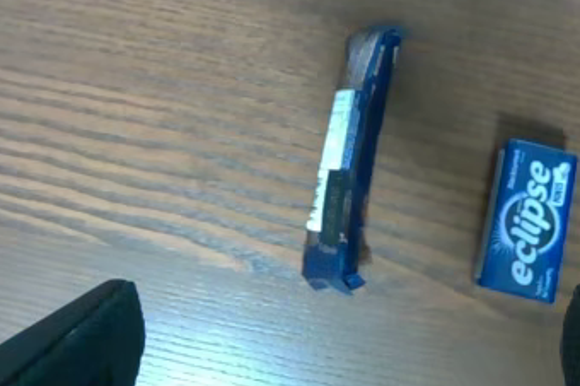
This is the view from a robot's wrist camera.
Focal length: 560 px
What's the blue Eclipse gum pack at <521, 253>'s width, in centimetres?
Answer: Approximately 4.0 centimetres.
